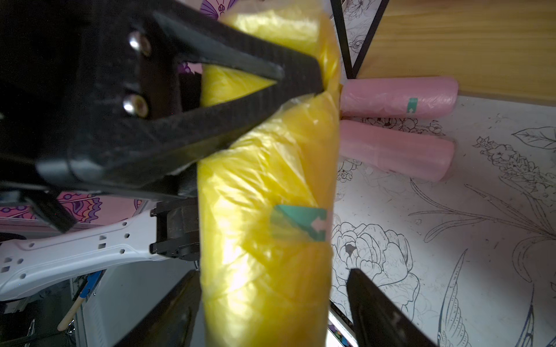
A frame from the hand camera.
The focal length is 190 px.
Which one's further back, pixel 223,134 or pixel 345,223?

The farther one is pixel 345,223.

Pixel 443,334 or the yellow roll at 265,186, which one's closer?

The yellow roll at 265,186 is closer.

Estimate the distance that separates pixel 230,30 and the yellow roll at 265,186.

Best guess: 5.6 centimetres.

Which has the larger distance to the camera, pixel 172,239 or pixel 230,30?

Pixel 172,239 is the farther one.

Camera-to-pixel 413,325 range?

About 6.3 centimetres from the camera.

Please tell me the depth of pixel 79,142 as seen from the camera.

5.6 centimetres or so.

